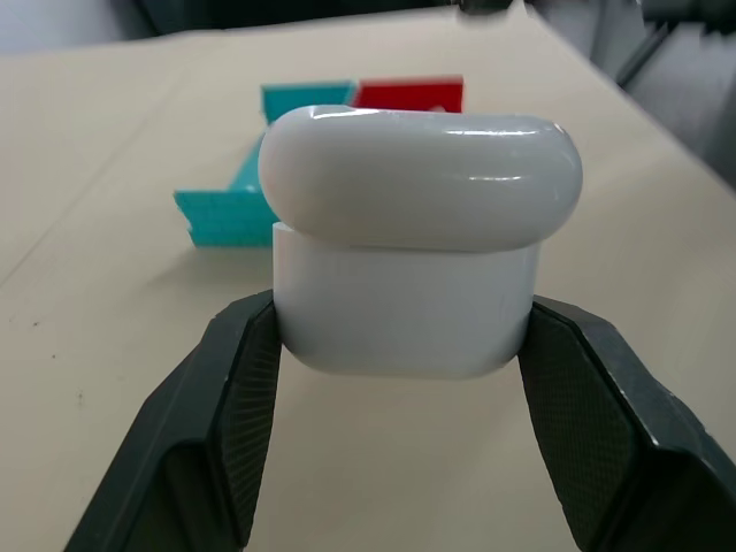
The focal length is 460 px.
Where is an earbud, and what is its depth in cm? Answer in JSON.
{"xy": [418, 215], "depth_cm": 7.3}
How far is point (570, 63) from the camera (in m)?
0.481
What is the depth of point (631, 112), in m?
0.389
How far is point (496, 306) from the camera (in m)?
0.082
